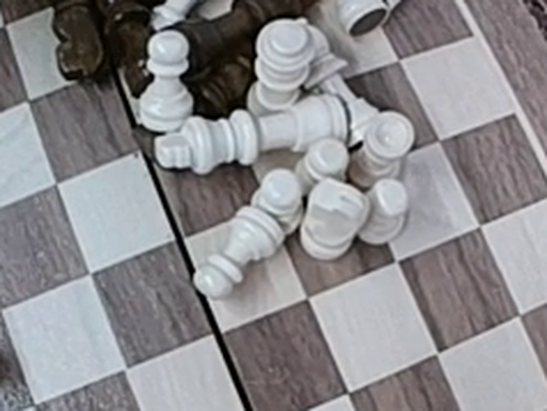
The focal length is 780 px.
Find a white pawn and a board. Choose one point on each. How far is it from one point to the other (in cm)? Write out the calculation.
White pawn: at (166, 104), depth ≈ 21.6 cm
Board: at (355, 407), depth ≈ 22.5 cm
Difference in the image plane ≈ 10.2 cm
Depth difference = 22.5 - 21.6 = 0.9 cm
Total distance = √(difference in the image plane² + depth difference²) = √(10.2² + 0.9²) = 10.2 cm
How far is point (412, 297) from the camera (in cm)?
23.4
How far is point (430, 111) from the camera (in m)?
0.247
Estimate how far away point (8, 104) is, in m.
0.240
